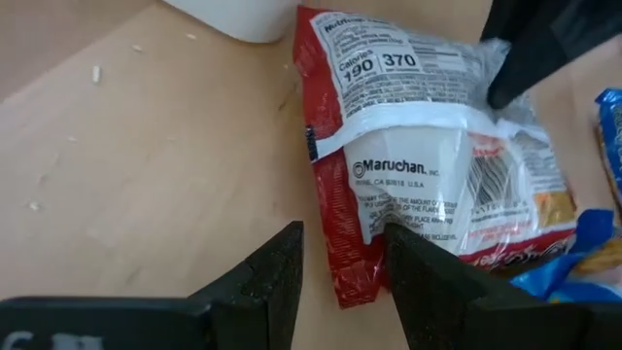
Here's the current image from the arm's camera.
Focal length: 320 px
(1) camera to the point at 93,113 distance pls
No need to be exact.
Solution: 11 centimetres or so.
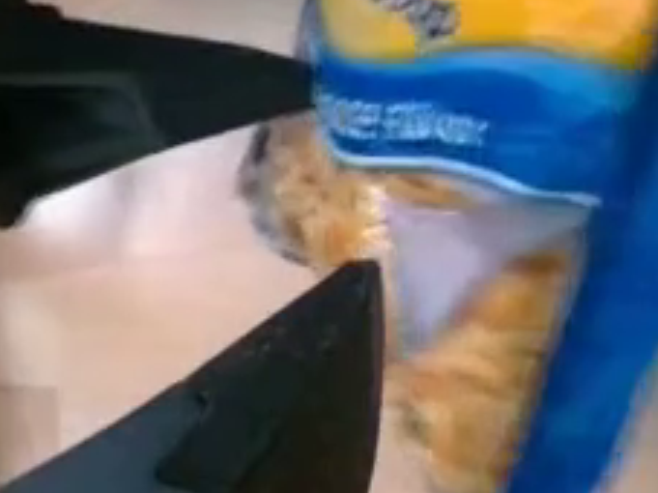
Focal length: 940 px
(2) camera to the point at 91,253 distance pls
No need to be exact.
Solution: 38 centimetres or so.
